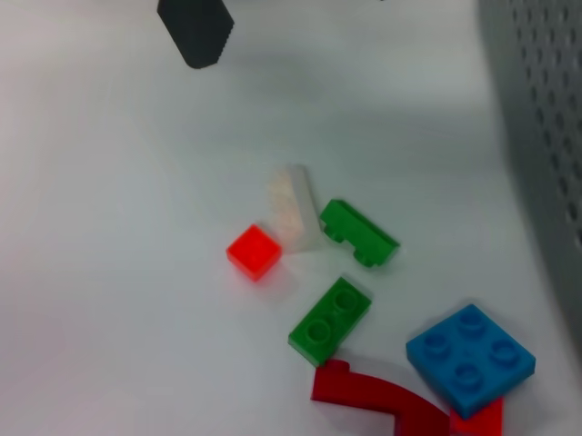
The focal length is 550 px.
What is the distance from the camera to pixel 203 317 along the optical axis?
0.215m

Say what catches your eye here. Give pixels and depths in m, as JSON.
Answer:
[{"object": "red cube", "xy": [254, 252], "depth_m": 0.216}]

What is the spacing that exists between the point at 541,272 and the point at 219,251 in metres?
0.130

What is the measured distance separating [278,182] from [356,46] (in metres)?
0.087

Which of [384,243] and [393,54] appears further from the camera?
[393,54]

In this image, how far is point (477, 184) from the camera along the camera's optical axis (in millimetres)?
244

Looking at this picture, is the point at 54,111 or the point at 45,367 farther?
the point at 54,111

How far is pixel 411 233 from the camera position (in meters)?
0.233

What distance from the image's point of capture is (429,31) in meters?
0.282

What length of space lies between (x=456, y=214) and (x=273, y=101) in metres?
0.099

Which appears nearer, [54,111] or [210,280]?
[210,280]

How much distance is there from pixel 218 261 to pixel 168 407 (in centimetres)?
5.9

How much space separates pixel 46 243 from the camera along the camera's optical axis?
0.747 ft

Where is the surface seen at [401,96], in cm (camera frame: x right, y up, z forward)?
(5.0, 6.0, 26.4)

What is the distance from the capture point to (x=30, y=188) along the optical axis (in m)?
0.239

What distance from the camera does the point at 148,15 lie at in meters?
0.283

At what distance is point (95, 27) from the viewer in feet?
0.914

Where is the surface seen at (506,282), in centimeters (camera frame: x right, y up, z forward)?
(8.5, -2.5, 22.4)
